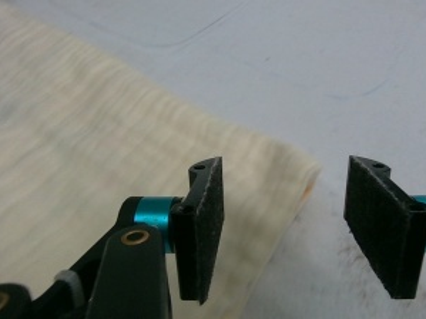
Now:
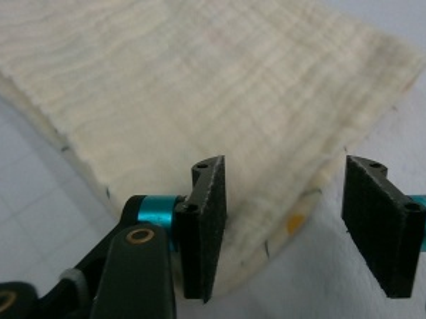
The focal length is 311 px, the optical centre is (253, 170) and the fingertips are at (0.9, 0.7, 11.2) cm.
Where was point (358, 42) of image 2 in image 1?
[255, 154]
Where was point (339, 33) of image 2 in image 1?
[236, 149]
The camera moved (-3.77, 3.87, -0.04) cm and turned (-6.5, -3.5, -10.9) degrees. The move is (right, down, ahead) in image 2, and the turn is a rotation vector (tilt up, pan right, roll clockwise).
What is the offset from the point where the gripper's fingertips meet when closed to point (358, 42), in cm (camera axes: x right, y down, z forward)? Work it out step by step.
Same point in image 1: (255, 154)
Lens distortion: small
Without the rotation = (255, 154) rotated by (6.5, 3.5, 10.9) degrees = (280, 121)
Parallax in y = 121 - 42 = 79 px
Pixels from centre = 121 - 170 = -49 px
Depth = (focal length * move down - pixels from centre * move ahead) / parallax = (311 * 3.87 - (-49) * (-0.04)) / 79 = (1203.57 - 1.96) / 79 = 1201.61 / 79 = 15.2 cm
Right of the camera = (x - centre x) * depth / focal length = (358 - 253) * 15.2 / 311 = 5.1 cm
Down from the camera = (y - centre y) * depth / focal length = (42 - 170) * 15.2 / 311 = -6.3 cm
Offset = (right, down, depth) - fingertips = (5.1, -6.3, 15.2) - (0.9, 0.7, 11.2) = (4.2, -7.0, 4.0) cm
Between the fingers? no
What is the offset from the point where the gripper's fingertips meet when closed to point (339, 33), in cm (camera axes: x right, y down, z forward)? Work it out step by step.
Same point in image 1: (236, 149)
Lens distortion: small
Without the rotation = (236, 149) rotated by (6.5, 3.5, 10.9) degrees = (263, 112)
Parallax in y = 112 - 33 = 79 px
Pixels from centre = 112 - 170 = -58 px
Depth = (focal length * move down - pixels from centre * move ahead) / parallax = (311 * 3.87 - (-58) * (-0.04)) / 79 = (1203.57 - 2.32) / 79 = 1201.25 / 79 = 15.2 cm
Right of the camera = (x - centre x) * depth / focal length = (339 - 253) * 15.2 / 311 = 4.2 cm
Down from the camera = (y - centre y) * depth / focal length = (33 - 170) * 15.2 / 311 = -6.7 cm
Offset = (right, down, depth) - fingertips = (4.2, -6.7, 15.2) - (0.9, 0.7, 11.2) = (3.3, -7.4, 4.0) cm
Between the fingers? no
